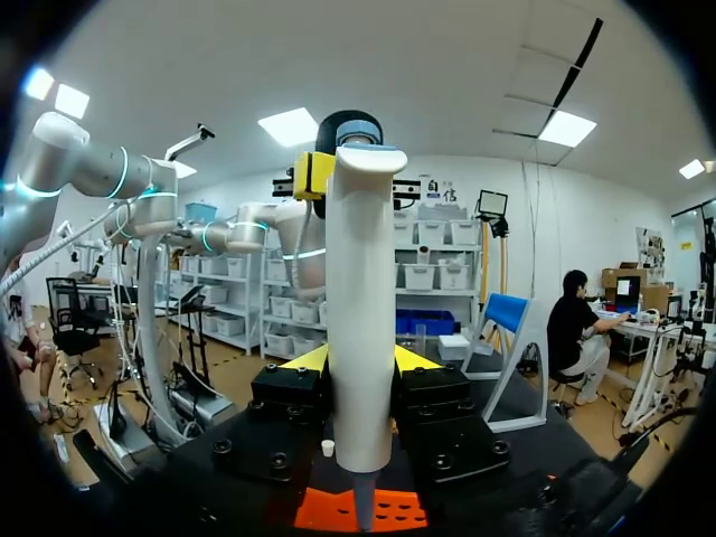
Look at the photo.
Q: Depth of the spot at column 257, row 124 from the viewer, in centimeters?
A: Roughly 212.9 centimeters.
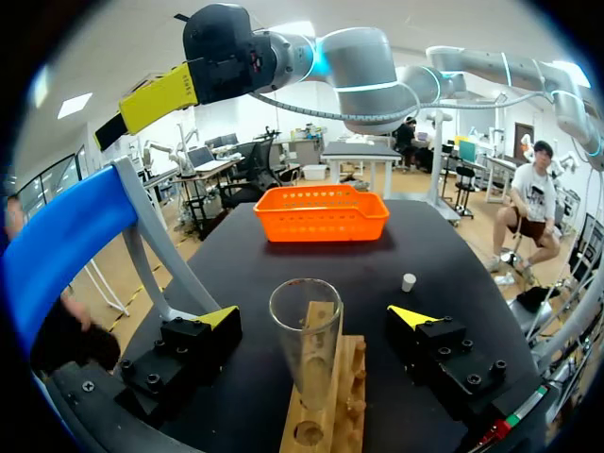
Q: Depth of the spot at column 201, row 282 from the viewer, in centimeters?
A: Roughly 35.7 centimeters.
